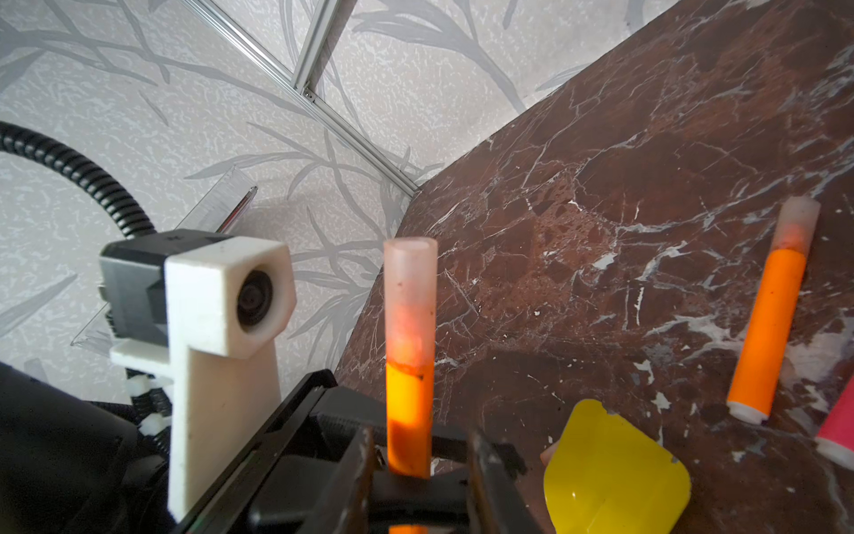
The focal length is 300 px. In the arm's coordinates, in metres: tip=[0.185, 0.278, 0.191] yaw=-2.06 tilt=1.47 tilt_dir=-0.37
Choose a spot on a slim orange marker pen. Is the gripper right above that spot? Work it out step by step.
Slim orange marker pen: pixel (409, 393)
Going straight down, the gripper lands at: (421, 445)
Offset right in the image ~ 0.008 m (measured parallel to the ground, though from here the point appears left of the landing spot)
Offset up in the image ~ 0.009 m
Image right, in the arm's axes = (cos(yaw), sin(yaw)) = (cos(-2.06), sin(-2.06)) = (-0.470, -0.883)
Image up, in the arm's axes = (-sin(yaw), cos(yaw)) = (0.883, -0.470)
Move = offset right * image right + offset up * image up = 0.008 * (-0.470, -0.883) + 0.009 * (0.883, -0.470) = (0.004, -0.011) m
Goal = tip + move = (0.185, 0.278) + (0.004, -0.011) = (0.189, 0.267) m
Distance to move = sqrt(0.004**2 + (-0.011)**2) = 0.012 m
Lined up (within 0.02 m)? 0.012 < 0.02, so yes
